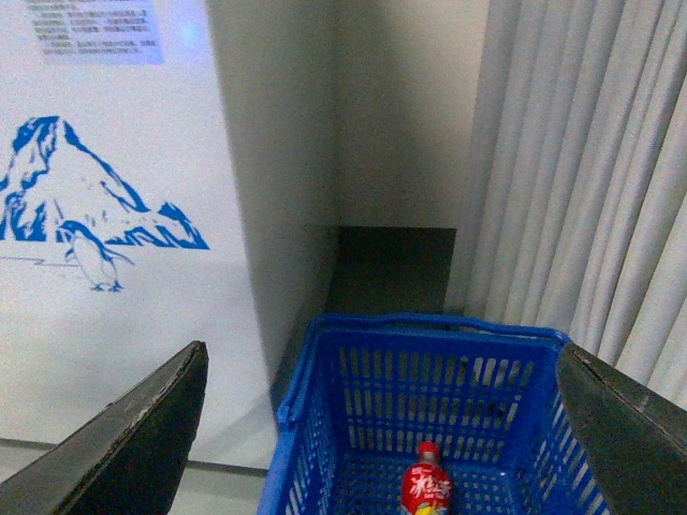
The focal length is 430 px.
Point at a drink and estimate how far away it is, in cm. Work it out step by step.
Location: (428, 488)
Edges: (403, 477), (449, 477)
Span in pixels = 449 - 403 = 46 px
Actual span ≈ 6.3 cm
Distance from the camera = focal length · actual span / span in pixels = 430 · 6.3 / 46 = 58.9 cm
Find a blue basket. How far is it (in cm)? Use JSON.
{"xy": [354, 376], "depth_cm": 58.1}
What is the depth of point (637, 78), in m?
0.367
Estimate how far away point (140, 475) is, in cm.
7.3
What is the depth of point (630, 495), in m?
0.078
